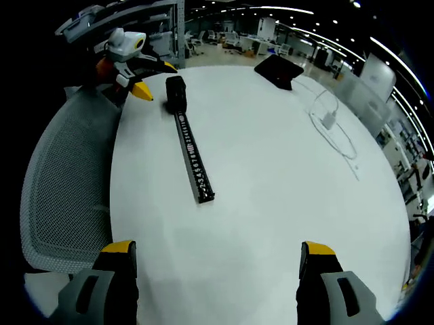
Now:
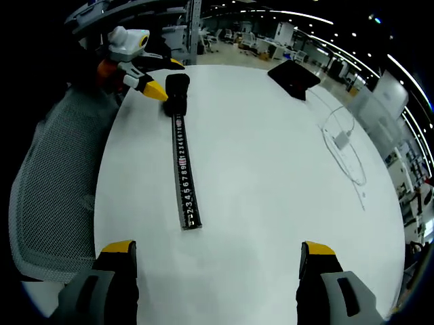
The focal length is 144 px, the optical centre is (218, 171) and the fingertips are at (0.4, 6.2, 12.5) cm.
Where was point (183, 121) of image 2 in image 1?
[185, 116]
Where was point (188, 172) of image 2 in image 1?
[198, 159]
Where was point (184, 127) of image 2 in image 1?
[187, 121]
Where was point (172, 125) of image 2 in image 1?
[176, 121]
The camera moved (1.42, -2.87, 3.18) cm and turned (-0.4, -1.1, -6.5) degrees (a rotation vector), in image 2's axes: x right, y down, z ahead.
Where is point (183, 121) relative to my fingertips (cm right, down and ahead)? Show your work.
Same point in image 1: (185, 116)
Lens distortion: small
Corrected for the turn = (185, 116) rotated by (0.4, 1.1, 6.5) degrees = (194, 112)
Parallax in x = 194 - 183 = 11 px
Pixels from centre = 194 - 218 = -24 px
Depth = (focal length × move right - pixels from centre × move ahead) / parallax = (144 × 1.42 - (-24) × 3.18) / 11 = (204.48 - (-76.32)) / 11 = 280.8 / 11 = 25.5 cm
Right of the camera ≈ -6.5 cm
Down from the camera ≈ -9.5 cm
Offset = (right, down, depth) - fingertips = (-6.5, -9.5, 25.5) - (0.4, 6.2, 12.5) = (-6.9, -15.7, 13.0) cm
Between the fingers? no
